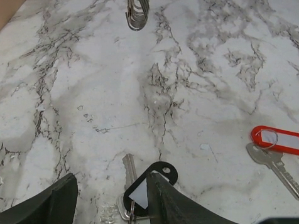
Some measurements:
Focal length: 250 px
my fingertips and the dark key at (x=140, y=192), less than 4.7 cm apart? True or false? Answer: True.
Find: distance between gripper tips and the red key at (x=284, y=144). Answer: 14.1 cm.
